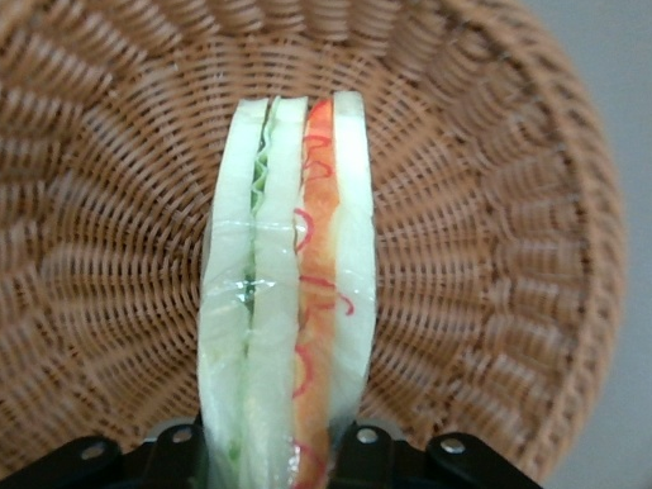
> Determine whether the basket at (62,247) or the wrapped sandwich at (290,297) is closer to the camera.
wrapped sandwich
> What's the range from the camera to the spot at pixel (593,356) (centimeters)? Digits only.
20.2
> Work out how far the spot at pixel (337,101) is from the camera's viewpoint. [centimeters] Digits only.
15.9
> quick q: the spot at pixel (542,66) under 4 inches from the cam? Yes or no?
no
